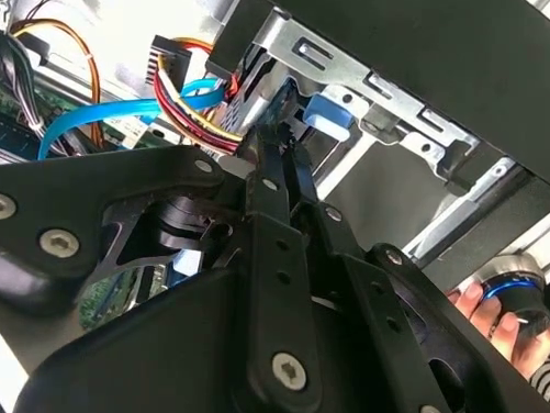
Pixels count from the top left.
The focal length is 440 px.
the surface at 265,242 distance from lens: 9.0cm
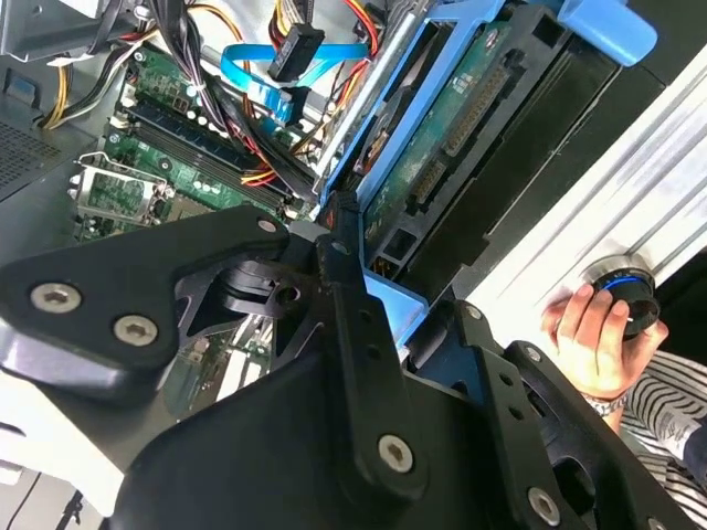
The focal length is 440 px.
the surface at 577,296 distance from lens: 42.8cm
